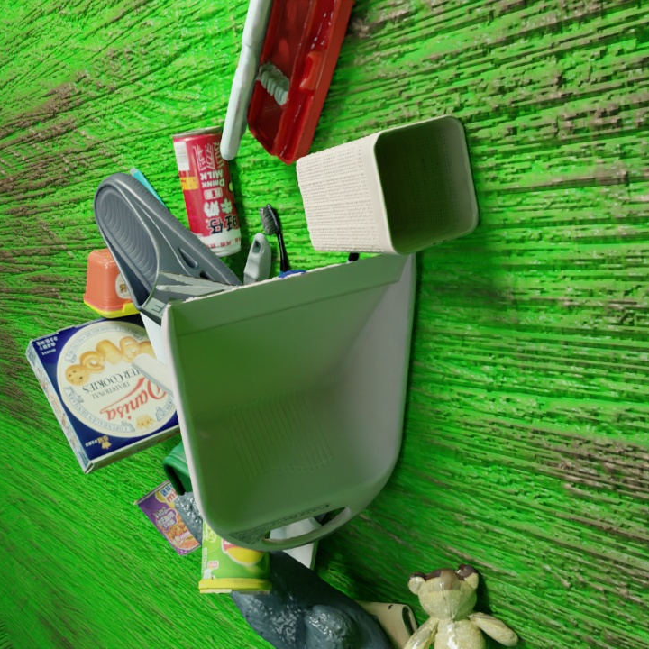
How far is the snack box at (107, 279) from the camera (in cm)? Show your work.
Edges: (91, 251), (119, 317)
True size ≈ 9.5 cm
Size in pixels = √((119 - 91)² + (317 - 251)²) = 72 px
Focal length ≈ 830 px
Distance = focal length × true size / size in pixels = 830 × 9.5 / 72 = 109.5 cm
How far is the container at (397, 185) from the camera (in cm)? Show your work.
Edges: (304, 214), (471, 174)
True size ≈ 13.4 cm
Size in pixels = √((471 - 304)² + (214 - 174)²) = 172 px
Distance = focal length × true size / size in pixels = 830 × 13.4 / 172 = 64.7 cm
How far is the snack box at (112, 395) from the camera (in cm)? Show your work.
Edges: (75, 325), (132, 454)
True size ≈ 18.4 cm
Size in pixels = √((132 - 75)² + (454 - 325)²) = 141 px
Distance = focal length × true size / size in pixels = 830 × 18.4 / 141 = 108.3 cm
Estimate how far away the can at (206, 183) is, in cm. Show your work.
Edges: (195, 130), (220, 256)
True size ≈ 13.8 cm
Size in pixels = √((220 - 195)² + (256 - 130)²) = 128 px
Distance = focal length × true size / size in pixels = 830 × 13.8 / 128 = 89.5 cm
